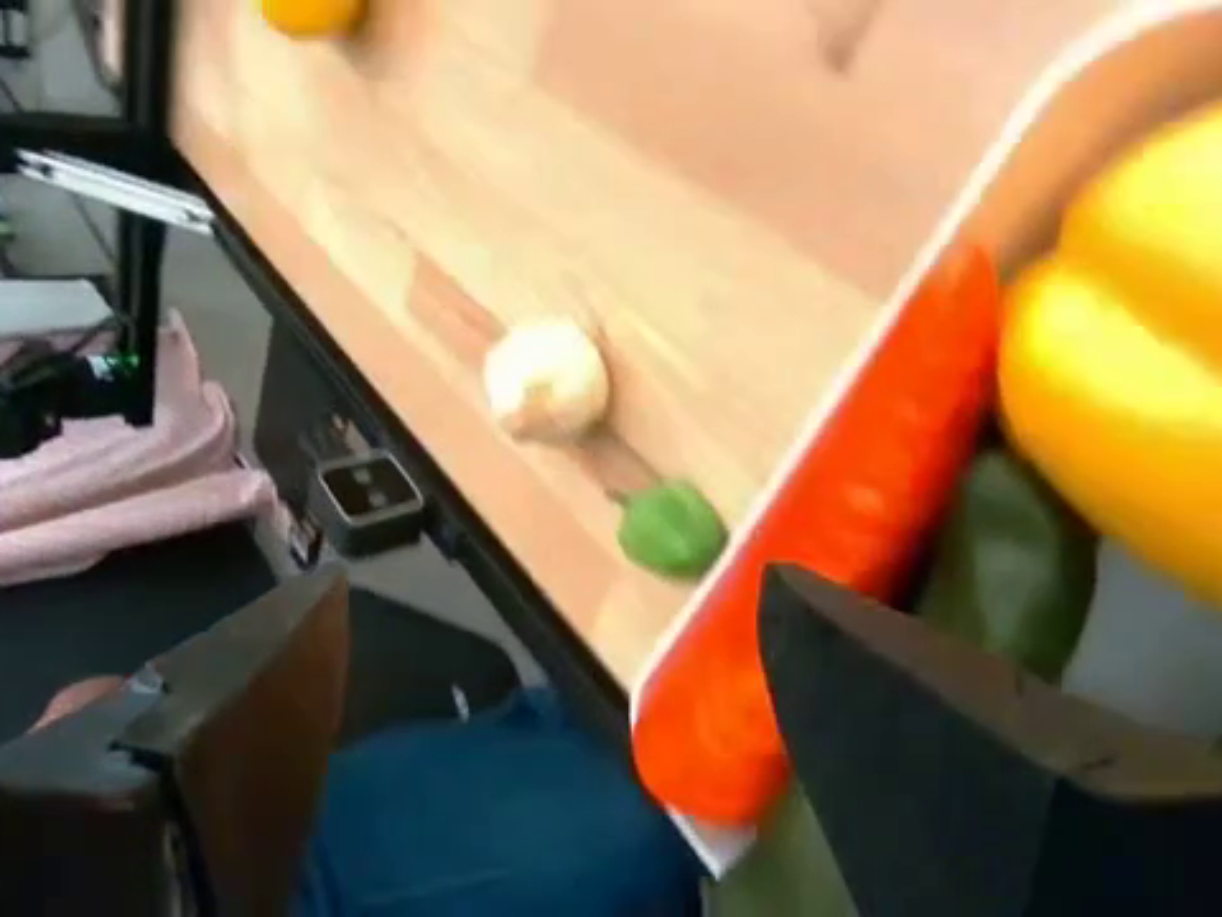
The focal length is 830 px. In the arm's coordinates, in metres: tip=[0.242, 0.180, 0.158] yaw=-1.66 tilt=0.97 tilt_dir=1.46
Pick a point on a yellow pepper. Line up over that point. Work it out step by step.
Yellow pepper: pixel (1169, 332)
Going straight down, the gripper lands at: (902, 480)
Offset right in the picture ≈ 0.034 m
Offset up in the picture ≈ 0.034 m
Picture right, in the arm's axes = (cos(yaw), sin(yaw)) = (cos(-1.66), sin(-1.66)) = (-0.089, -0.996)
Picture up, in the arm's axes = (-sin(yaw), cos(yaw)) = (0.996, -0.089)
Move = offset right × picture right + offset up × picture up = 0.034 × (-0.089, -0.996) + 0.034 × (0.996, -0.089) = (0.031, -0.037) m
New position = tip + move = (0.242, 0.180) + (0.031, -0.037) = (0.273, 0.143) m
Distance to move = √(0.031² + (-0.037)²) = 0.048 m
Lined up already (within 0.02 m)? 0.048 ≥ 0.02, so no
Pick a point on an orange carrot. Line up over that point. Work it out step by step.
Orange carrot: pixel (836, 551)
Going straight down, the gripper lands at: (902, 480)
Offset right in the picture ≈ -0.009 m
Offset up in the picture ≈ -0.017 m
Picture right, in the arm's axes = (cos(yaw), sin(yaw)) = (cos(-1.66), sin(-1.66)) = (-0.089, -0.996)
Picture up, in the arm's axes = (-sin(yaw), cos(yaw)) = (0.996, -0.089)
Move = offset right × picture right + offset up × picture up = -0.009 × (-0.089, -0.996) + (-0.017) × (0.996, -0.089) = (-0.016, 0.010) m
New position = tip + move = (0.242, 0.180) + (-0.016, 0.010) = (0.226, 0.190) m
Distance to move = √((-0.016)² + 0.010²) = 0.019 m
Lined up already (within 0.02 m)? 0.019 < 0.02, so yes
